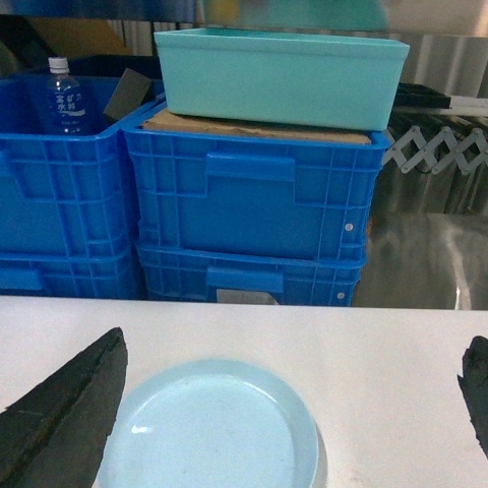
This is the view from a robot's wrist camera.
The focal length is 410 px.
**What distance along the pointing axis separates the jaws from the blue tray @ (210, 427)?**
about 0.163m

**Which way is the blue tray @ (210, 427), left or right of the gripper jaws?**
left

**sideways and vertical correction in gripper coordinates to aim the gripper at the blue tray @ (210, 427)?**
left by 0.054m, then down by 0.253m

